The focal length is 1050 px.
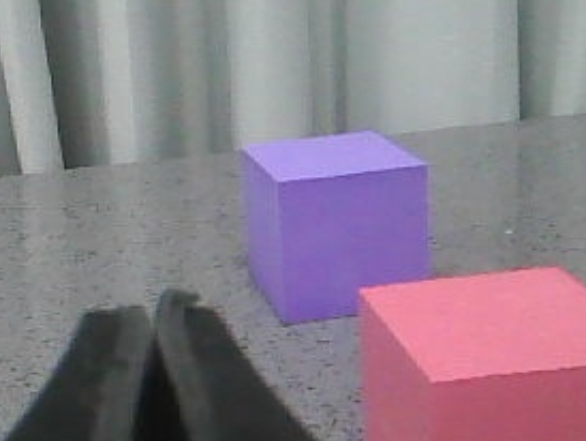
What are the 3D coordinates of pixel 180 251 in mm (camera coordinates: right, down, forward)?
(-55, 15, 513)

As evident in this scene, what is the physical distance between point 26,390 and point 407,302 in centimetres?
15.7

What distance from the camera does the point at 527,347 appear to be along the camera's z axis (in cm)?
27.0

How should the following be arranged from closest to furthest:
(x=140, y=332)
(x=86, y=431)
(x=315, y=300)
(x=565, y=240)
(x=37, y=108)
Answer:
(x=86, y=431), (x=140, y=332), (x=315, y=300), (x=565, y=240), (x=37, y=108)

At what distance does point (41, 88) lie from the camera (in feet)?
2.136

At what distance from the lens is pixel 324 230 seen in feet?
1.377

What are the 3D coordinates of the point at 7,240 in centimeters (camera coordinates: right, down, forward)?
(-14.9, 1.1, 53.9)

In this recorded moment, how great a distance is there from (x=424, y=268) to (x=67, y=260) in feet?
0.580

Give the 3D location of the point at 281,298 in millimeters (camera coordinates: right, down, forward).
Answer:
(-5, 31, 429)

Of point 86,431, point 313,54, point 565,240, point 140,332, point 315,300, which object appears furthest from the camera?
point 313,54

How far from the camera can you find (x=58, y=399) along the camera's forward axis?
0.090 meters

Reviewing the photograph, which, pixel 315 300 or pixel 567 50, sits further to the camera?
pixel 567 50

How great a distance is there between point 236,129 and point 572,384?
0.461 meters

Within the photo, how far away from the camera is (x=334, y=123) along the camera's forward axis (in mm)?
734

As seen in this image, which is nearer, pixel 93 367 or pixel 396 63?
pixel 93 367

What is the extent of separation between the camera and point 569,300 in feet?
0.971

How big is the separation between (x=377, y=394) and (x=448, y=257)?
202mm

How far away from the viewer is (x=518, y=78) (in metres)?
0.731

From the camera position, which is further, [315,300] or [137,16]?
[137,16]

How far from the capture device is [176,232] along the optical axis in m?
0.541

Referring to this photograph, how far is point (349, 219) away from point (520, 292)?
126 millimetres

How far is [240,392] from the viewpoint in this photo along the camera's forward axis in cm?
9.3

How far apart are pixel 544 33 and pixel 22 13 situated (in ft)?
1.147
